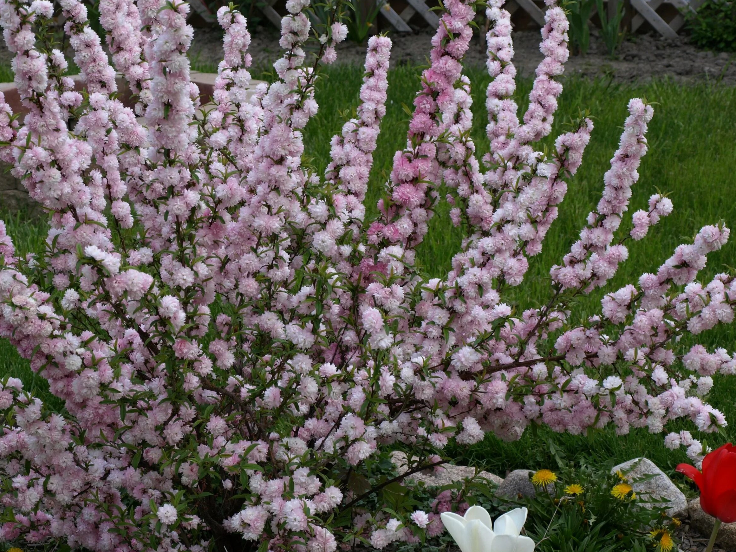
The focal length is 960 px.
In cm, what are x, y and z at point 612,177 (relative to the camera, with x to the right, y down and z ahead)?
(52, -21, 208)

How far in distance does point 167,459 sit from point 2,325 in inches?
16.0

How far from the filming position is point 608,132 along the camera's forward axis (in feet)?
15.5

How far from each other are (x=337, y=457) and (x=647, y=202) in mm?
2756

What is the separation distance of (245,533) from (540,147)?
2594 mm

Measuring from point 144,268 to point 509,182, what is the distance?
53.3 inches

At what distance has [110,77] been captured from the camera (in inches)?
81.0

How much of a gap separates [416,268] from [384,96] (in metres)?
0.40

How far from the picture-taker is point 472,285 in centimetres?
201

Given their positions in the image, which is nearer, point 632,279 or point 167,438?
point 167,438

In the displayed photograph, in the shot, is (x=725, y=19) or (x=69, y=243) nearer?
(x=69, y=243)

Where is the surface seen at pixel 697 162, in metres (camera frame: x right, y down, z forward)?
(1.51, -0.52, 4.46)

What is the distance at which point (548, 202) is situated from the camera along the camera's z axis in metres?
2.18

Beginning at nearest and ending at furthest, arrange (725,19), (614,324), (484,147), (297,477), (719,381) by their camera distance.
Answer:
(297,477), (614,324), (719,381), (484,147), (725,19)

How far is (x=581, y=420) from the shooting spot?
208cm

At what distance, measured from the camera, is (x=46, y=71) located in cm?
185

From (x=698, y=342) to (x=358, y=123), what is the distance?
1590 millimetres

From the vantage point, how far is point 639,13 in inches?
262

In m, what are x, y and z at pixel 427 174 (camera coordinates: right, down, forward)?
(0.14, -0.23, 2.23)

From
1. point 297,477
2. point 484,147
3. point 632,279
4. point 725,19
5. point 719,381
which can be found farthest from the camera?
point 725,19

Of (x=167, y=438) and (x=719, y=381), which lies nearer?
(x=167, y=438)

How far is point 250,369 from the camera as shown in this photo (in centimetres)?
218

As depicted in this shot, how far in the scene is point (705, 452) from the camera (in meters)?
2.12
